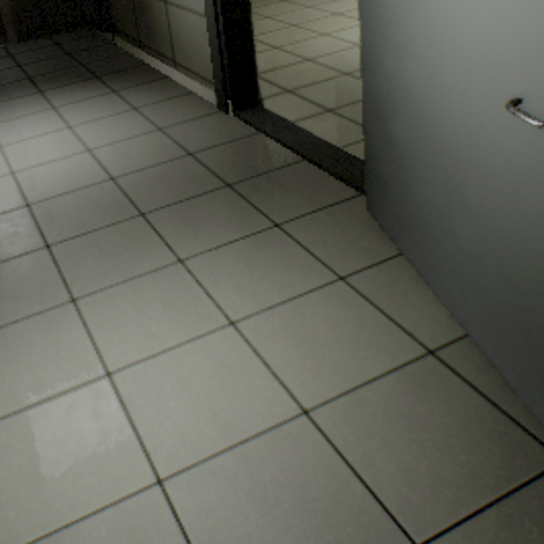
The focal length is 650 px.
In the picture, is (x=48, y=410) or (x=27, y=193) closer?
(x=48, y=410)

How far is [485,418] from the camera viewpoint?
2196 mm

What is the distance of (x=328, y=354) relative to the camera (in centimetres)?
244

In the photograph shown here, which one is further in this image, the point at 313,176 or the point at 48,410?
the point at 313,176

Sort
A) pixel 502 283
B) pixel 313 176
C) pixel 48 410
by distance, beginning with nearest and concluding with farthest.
pixel 502 283 < pixel 48 410 < pixel 313 176

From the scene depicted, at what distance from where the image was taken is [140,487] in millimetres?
2038

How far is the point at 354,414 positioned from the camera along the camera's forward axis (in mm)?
2225

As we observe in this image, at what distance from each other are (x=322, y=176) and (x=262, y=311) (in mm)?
1122

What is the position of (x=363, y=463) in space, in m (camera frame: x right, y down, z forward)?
(0.24, 0.51, 2.08)

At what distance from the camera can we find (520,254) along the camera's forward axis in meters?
1.96

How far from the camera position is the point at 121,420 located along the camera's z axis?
2.24 meters

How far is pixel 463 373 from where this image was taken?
2.34m

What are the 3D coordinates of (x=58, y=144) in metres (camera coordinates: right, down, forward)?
(-1.43, -0.85, 4.16)

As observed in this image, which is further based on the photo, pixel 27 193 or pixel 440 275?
pixel 27 193

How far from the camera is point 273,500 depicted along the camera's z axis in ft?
6.55

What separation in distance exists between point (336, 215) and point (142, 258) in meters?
0.94

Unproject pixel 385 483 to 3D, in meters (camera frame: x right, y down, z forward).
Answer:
(0.29, 0.55, 2.03)

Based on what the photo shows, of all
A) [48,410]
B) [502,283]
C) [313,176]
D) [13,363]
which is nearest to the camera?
[502,283]

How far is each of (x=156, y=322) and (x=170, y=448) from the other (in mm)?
609

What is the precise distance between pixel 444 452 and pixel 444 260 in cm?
66

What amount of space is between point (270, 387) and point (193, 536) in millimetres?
562

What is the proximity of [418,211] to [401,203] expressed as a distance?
146mm

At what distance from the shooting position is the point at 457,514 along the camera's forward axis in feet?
6.40
